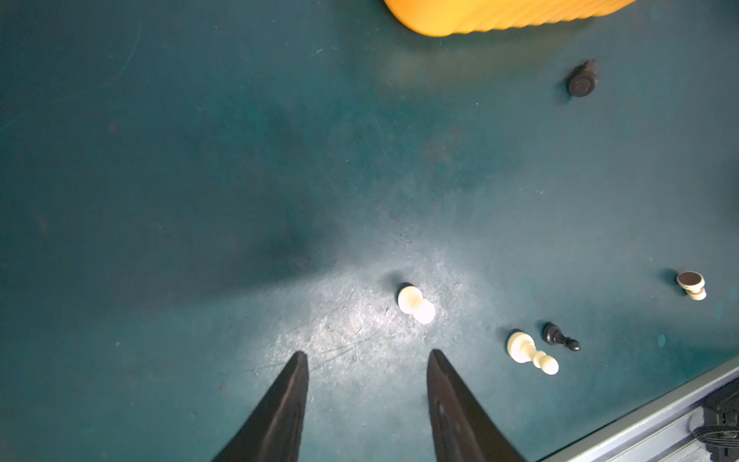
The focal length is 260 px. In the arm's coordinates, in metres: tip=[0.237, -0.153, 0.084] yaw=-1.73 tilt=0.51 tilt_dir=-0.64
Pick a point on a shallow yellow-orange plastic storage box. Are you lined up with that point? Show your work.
Shallow yellow-orange plastic storage box: pixel (437, 18)
Where the gripper would land: (337, 306)
Error right in the image ≈ 0.055 m
Error up in the image ≈ 0.162 m
Image right, in the arm's axes = (cos(yaw), sin(yaw)) = (cos(-1.73), sin(-1.73)) = (-0.159, -0.987)
Image up, in the arm's axes = (-sin(yaw), cos(yaw)) = (0.987, -0.159)
Move = error right × image right + error up × image up = 0.055 × (-0.159, -0.987) + 0.162 × (0.987, -0.159) = (0.151, -0.080) m
New position = tip + move = (0.237, -0.153) + (0.151, -0.080) = (0.388, -0.233) m
Distance to move = √(0.151² + (-0.080)²) = 0.171 m
Lined up (within 0.02 m)? 0.171 ≥ 0.02, so no
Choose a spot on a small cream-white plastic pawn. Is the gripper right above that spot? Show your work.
Small cream-white plastic pawn: pixel (414, 305)
Where the gripper would land: (337, 306)
Error right in the image ≈ 0.045 m
Error up in the image ≈ 0.002 m
Image right, in the arm's axes = (cos(yaw), sin(yaw)) = (cos(-1.73), sin(-1.73)) = (-0.159, -0.987)
Image up, in the arm's axes = (-sin(yaw), cos(yaw)) = (0.987, -0.159)
Move = error right × image right + error up × image up = 0.045 × (-0.159, -0.987) + 0.002 × (0.987, -0.159) = (-0.005, -0.045) m
New position = tip + move = (0.237, -0.153) + (-0.005, -0.045) = (0.232, -0.198) m
Distance to move = √((-0.005)² + (-0.045)²) = 0.045 m
Lined up (within 0.02 m)? 0.045 ≥ 0.02, so no
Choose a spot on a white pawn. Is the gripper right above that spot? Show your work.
White pawn: pixel (522, 350)
Where the gripper would land: (337, 306)
Error right in the image ≈ 0.138 m
Error up in the image ≈ -0.041 m
Image right, in the arm's axes = (cos(yaw), sin(yaw)) = (cos(-1.73), sin(-1.73)) = (-0.159, -0.987)
Image up, in the arm's axes = (-sin(yaw), cos(yaw)) = (0.987, -0.159)
Move = error right × image right + error up × image up = 0.138 × (-0.159, -0.987) + (-0.041) × (0.987, -0.159) = (-0.062, -0.130) m
New position = tip + move = (0.237, -0.153) + (-0.062, -0.130) = (0.175, -0.283) m
Distance to move = √((-0.062)² + (-0.130)²) = 0.144 m
Lined up (within 0.02 m)? 0.144 ≥ 0.02, so no
